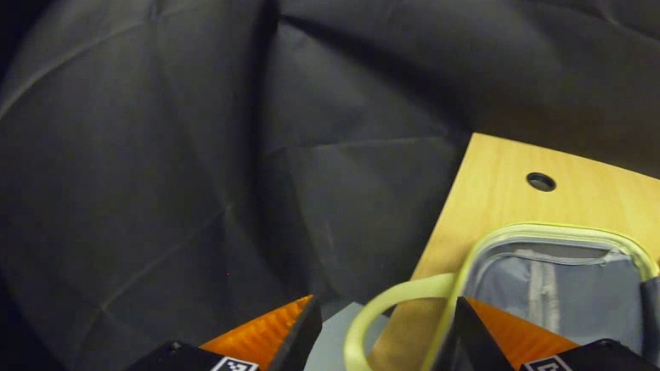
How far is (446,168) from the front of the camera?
594 millimetres

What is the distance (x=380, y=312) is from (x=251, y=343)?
159 millimetres

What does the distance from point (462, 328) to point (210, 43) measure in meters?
0.567

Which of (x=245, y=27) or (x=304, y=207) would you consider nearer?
(x=245, y=27)

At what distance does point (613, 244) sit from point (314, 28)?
2.126 ft

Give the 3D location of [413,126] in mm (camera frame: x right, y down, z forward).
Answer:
(181, -149, 568)

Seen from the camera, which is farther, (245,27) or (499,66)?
(245,27)

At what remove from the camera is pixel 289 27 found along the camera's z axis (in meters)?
0.486

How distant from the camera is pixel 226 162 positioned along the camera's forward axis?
20.40 inches

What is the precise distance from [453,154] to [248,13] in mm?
577

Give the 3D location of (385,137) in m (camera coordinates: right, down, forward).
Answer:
(0.121, -0.121, 0.588)

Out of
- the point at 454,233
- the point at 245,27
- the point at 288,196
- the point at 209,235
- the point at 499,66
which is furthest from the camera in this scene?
the point at 288,196

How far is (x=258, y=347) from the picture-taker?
0.089m

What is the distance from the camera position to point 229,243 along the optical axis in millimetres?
563

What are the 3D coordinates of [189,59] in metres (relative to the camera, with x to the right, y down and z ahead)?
(-0.267, -0.250, 0.394)

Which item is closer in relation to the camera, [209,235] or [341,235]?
[209,235]

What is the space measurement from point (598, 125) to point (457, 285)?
47.1 centimetres

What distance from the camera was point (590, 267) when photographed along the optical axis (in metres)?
0.180

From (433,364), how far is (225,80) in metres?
0.557

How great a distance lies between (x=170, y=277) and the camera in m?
0.466

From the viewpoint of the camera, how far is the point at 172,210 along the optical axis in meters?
0.456

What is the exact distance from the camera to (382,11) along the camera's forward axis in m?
0.407

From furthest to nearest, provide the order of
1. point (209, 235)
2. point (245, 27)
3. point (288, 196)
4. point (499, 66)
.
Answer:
point (288, 196), point (209, 235), point (245, 27), point (499, 66)
